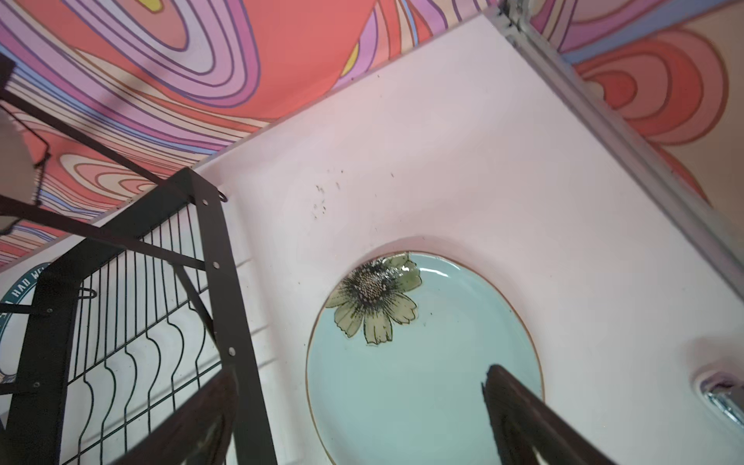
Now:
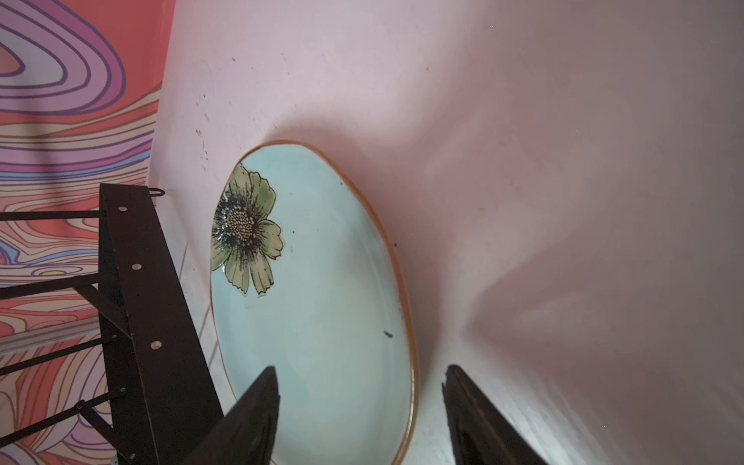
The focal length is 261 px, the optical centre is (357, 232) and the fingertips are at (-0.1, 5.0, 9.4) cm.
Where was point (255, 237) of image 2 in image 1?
[381, 300]
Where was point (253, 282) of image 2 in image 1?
[363, 331]
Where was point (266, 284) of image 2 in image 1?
[380, 338]
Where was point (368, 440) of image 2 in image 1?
out of view
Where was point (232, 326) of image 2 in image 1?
[324, 359]
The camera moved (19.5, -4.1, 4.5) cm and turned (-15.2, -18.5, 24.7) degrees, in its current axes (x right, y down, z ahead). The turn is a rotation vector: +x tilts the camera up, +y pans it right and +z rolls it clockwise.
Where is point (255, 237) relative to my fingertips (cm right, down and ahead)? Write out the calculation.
In image 1: (381, 300)
Lens distortion: small
Corrected for the turn = (381, 300) rotated by (15.2, 18.5, -24.7) degrees = (482, 198)
Disparity in x = 482 − 255 = 227 px
Pixels from centre = 482 − 357 = 125 px
Depth = (focal length × move right − pixels from centre × move ahead) ÷ disparity = (261 × 19.5 − 125 × 4.5) ÷ 227 = (5089.5 − 562.5) ÷ 227 = 4527 ÷ 227 = 19.9 cm
Right of the camera = (x − centre x) × depth ÷ focal length = (255 − 357) × 19.9 ÷ 261 = -7.8 cm
Down from the camera = (y − centre y) × depth ÷ focal length = (237 − 232) × 19.9 ÷ 261 = 0.4 cm
Offset = (right, down, depth) − fingertips = (-7.8, 0.4, 19.9) − (-0.1, 5.0, 9.4) = (-7.7, -4.6, 10.5) cm
Is that point where the fingertips would close? no
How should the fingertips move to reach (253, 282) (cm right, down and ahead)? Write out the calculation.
In image 1: (363, 331)
Lens distortion: small
Corrected for the turn = (363, 331) rotated by (15.2, 18.5, -24.7) degrees = (474, 234)
Disparity in x = 474 − 253 = 221 px
Pixels from centre = 474 − 357 = 117 px
Depth = (focal length × move right − pixels from centre × move ahead) ÷ disparity = (261 × 19.5 − 117 × 4.5) ÷ 221 = (5089.5 − 526.5) ÷ 221 = 4563 ÷ 221 = 20.6 cm
Right of the camera ≈ -8.2 cm
Down from the camera ≈ 3.7 cm
Offset = (right, down, depth) − fingertips = (-8.2, 3.7, 20.6) − (-0.1, 5.0, 9.4) = (-8.1, -1.3, 11.2) cm
Is that point where the fingertips would close? no
